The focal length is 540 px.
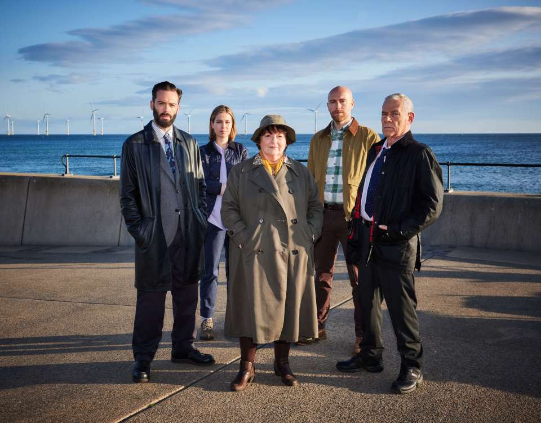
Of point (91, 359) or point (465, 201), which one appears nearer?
point (91, 359)

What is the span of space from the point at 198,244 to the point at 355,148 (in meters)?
1.67

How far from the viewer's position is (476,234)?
354 inches

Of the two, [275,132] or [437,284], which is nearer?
[275,132]

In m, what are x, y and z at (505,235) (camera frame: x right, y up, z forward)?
(3.79, -0.38, 8.77)

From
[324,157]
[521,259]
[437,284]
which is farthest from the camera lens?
[521,259]

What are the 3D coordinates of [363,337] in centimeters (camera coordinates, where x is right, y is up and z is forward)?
(75, -102, 440)

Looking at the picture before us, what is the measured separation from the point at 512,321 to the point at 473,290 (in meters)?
1.15

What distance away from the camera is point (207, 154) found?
5305 millimetres

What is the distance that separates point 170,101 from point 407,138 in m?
1.87

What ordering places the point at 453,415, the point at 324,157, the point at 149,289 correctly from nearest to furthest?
the point at 453,415, the point at 149,289, the point at 324,157

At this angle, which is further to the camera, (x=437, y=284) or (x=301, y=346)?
(x=437, y=284)

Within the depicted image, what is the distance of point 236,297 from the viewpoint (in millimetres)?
4020

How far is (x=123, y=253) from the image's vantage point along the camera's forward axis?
29.4ft

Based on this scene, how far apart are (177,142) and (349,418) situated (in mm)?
2460

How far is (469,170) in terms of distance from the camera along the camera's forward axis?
6069 cm

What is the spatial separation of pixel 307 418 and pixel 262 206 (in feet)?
4.84

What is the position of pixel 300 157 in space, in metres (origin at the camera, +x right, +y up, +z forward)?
(4.05, 7.20, 72.94)

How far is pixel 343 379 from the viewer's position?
414cm

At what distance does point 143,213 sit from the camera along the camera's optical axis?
426 centimetres

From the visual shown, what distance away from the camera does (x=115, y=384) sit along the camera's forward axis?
13.2 ft

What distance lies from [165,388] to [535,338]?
334cm

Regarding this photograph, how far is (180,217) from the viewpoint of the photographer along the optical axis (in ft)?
14.3
